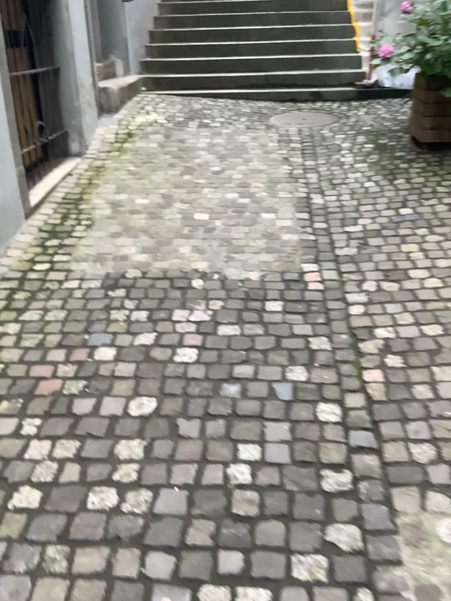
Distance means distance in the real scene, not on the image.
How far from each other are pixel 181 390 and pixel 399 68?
321 centimetres

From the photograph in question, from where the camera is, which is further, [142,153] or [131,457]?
[142,153]

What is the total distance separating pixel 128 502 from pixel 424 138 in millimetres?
3648

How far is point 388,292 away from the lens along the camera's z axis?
9.36ft

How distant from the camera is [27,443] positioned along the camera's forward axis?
2036 mm

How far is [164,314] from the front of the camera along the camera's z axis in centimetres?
273

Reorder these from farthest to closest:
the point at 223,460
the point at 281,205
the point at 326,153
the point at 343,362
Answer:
the point at 326,153, the point at 281,205, the point at 343,362, the point at 223,460

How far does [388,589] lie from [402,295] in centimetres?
153

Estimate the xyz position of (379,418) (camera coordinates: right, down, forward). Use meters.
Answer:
(0.55, 0.42, 2.11)

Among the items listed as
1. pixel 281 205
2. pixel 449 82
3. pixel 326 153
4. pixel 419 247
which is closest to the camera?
pixel 419 247

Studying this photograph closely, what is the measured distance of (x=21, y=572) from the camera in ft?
5.29

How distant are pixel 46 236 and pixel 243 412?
1.93 m

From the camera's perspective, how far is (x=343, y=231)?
352 cm

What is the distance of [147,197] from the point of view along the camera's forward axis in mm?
4085

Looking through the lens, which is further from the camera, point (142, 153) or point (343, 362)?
point (142, 153)

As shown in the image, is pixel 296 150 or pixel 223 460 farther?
pixel 296 150

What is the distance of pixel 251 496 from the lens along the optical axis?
1833mm

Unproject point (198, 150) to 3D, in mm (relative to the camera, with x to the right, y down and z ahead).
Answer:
(-228, -1254, 4960)

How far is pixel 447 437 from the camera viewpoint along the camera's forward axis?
200 centimetres

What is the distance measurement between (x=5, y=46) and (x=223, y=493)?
3340mm

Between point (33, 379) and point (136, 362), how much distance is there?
0.40 m

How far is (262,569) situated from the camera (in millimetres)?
1604

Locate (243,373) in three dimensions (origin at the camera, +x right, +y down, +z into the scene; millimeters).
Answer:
(68, 288, 2356)
